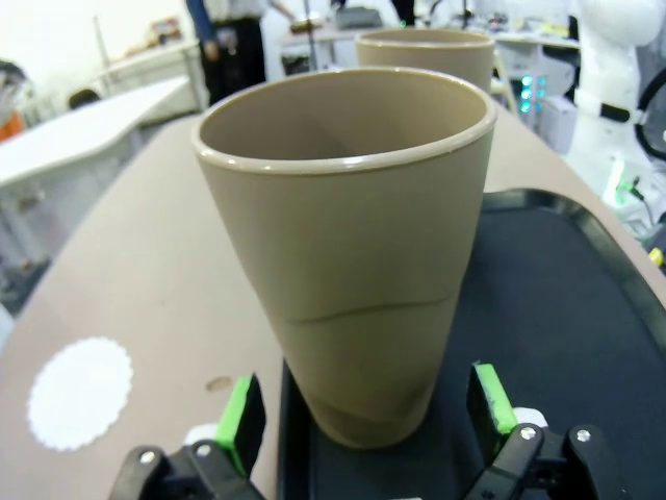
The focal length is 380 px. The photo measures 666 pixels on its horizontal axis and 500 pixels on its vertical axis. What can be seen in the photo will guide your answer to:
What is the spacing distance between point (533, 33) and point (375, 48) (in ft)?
6.97

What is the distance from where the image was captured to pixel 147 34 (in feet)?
11.50

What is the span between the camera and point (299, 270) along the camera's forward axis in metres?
0.09

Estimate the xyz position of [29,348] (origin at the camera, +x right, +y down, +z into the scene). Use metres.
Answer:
(-0.267, 0.081, 0.252)

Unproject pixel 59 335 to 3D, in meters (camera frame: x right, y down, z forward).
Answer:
(-0.233, 0.068, 0.261)

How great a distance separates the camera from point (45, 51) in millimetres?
3062

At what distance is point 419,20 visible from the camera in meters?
1.64

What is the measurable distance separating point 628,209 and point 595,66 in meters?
0.24

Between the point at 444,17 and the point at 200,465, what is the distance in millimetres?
2586

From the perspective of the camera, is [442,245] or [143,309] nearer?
[442,245]

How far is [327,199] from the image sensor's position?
74mm

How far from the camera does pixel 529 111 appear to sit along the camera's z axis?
2.13 meters

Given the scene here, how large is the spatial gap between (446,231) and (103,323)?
0.943ft

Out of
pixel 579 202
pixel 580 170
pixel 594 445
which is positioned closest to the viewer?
pixel 594 445

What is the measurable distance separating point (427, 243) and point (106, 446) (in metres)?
0.23

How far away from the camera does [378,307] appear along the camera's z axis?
0.10 m

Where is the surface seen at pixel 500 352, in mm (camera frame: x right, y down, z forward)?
(101, 58, 210)

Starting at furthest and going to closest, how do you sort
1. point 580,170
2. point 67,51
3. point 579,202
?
point 67,51 > point 580,170 > point 579,202

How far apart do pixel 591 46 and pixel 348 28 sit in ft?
5.02

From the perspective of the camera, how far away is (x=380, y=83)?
0.435 feet

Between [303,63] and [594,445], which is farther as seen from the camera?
[303,63]

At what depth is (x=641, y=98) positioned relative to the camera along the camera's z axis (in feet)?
1.43

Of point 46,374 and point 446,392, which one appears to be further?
point 46,374
